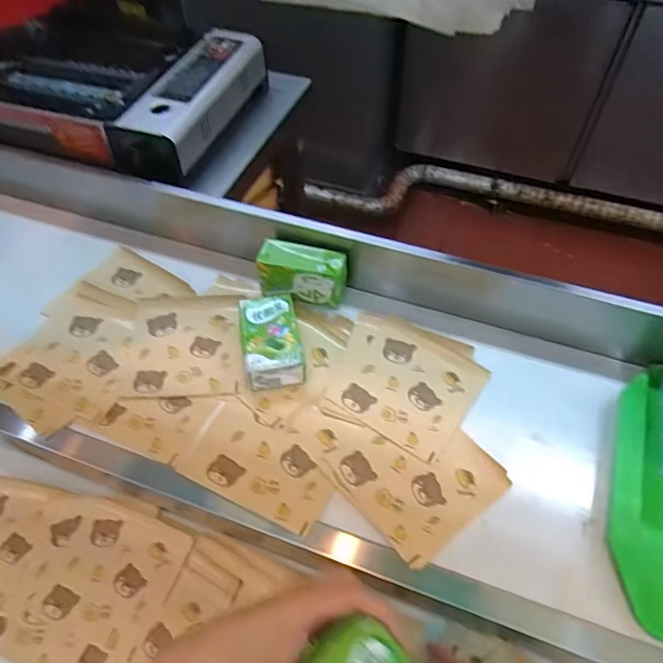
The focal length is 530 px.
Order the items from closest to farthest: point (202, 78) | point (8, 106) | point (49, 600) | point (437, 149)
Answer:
point (49, 600) → point (202, 78) → point (8, 106) → point (437, 149)

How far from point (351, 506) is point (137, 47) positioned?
1.185 metres

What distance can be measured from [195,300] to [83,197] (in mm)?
492

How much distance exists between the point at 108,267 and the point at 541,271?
4.734 feet

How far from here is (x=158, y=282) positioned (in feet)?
2.357

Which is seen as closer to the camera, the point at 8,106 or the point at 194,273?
the point at 194,273

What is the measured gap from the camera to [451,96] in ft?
6.095

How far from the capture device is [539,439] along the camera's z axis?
1.904 ft

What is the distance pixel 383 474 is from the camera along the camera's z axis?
55.7cm

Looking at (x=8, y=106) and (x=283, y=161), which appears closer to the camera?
(x=8, y=106)

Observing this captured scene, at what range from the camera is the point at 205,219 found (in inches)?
46.48

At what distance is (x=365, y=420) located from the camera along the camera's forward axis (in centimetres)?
59.4

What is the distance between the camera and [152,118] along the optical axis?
0.737m

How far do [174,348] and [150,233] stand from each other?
548 millimetres

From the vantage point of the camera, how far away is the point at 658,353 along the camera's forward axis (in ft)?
2.121

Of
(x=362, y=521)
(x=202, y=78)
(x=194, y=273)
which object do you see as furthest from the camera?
(x=202, y=78)

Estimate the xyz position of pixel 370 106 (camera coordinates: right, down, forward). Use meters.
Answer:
(0.137, -0.789, 1.868)

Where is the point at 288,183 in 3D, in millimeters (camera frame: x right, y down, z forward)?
(-92, -317, 1142)

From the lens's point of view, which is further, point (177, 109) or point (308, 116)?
point (308, 116)

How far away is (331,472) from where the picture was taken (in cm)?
55.7

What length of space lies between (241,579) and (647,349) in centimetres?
55.6

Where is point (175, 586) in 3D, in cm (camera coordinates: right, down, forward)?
(-17.7, 28.9, 60.3)

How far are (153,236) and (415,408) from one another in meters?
0.769
